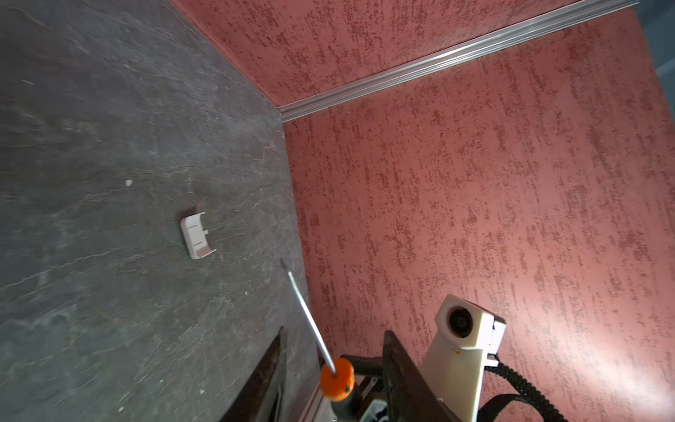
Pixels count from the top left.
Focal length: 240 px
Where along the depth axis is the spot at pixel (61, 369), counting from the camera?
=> 18 centimeters
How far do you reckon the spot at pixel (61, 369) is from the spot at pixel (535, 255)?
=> 84 centimeters
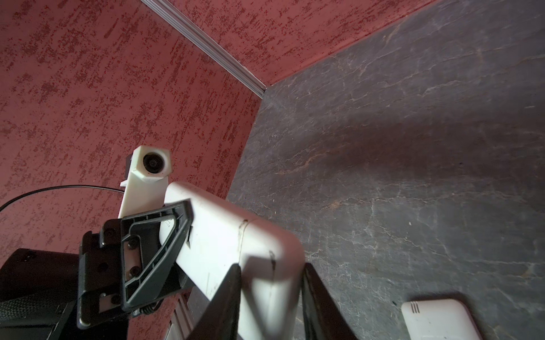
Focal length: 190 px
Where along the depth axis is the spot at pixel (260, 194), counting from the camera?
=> 50 centimeters
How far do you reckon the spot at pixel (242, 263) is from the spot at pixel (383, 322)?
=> 23 centimeters
